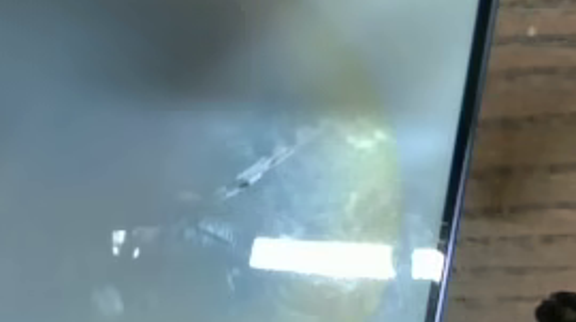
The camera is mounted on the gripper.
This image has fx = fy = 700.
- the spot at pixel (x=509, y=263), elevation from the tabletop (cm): 0
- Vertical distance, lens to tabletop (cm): 9
